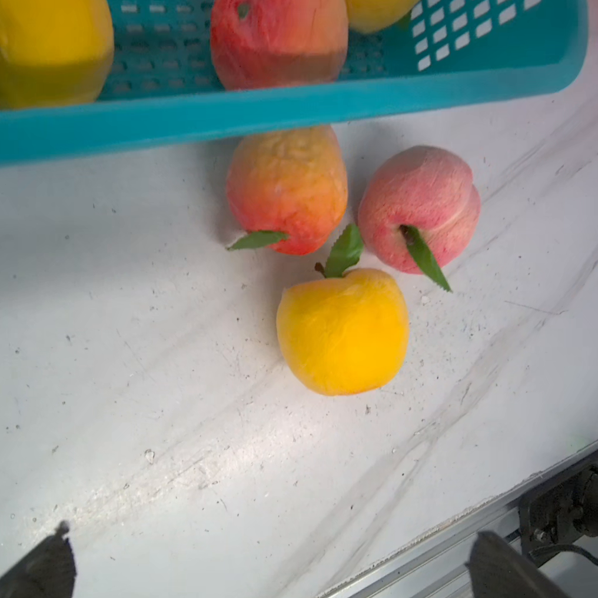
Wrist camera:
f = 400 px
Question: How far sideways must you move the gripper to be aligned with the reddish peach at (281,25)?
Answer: Estimate: 1.0 centimeters right.

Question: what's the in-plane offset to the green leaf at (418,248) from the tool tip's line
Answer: 9.5 centimeters right and 1.9 centimeters up in the gripper's own frame.

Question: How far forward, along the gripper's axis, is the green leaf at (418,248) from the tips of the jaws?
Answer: It's 16.8 centimeters.

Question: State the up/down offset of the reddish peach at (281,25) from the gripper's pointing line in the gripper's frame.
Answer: Move 12.1 centimeters up.

